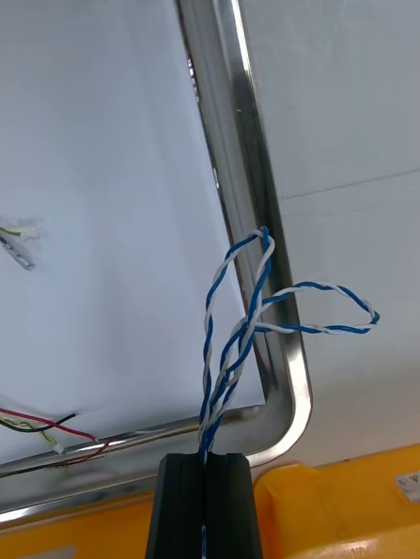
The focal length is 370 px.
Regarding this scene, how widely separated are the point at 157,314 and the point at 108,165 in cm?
8.4

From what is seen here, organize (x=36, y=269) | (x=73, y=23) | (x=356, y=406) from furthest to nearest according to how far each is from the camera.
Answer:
1. (x=356, y=406)
2. (x=36, y=269)
3. (x=73, y=23)

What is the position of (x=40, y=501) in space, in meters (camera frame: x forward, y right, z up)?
(0.207, -0.097, -0.127)

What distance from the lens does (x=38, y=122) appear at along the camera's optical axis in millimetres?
180

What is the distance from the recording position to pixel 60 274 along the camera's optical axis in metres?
0.201

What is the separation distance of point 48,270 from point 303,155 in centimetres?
15.0

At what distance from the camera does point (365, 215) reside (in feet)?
0.685

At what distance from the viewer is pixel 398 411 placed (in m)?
0.247

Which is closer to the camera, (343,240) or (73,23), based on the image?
(73,23)

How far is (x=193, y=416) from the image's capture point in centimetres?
23.0

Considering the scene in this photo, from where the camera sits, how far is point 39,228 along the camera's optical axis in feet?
0.635

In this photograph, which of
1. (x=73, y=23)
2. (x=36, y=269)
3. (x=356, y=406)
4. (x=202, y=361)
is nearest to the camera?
(x=73, y=23)

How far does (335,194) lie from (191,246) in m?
0.084

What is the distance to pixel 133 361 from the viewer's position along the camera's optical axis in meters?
0.217

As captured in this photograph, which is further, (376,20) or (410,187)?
(410,187)

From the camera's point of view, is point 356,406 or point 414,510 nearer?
point 414,510

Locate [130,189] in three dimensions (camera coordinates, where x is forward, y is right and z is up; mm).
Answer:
(192, -41, 47)

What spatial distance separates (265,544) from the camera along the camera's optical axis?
0.697ft

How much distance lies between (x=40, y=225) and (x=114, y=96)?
0.075 m

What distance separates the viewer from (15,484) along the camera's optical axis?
0.219m

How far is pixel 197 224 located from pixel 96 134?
0.221 ft

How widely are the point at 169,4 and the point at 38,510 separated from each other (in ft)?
0.901

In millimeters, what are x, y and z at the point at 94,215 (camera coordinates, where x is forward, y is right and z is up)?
(194, -61, 34)
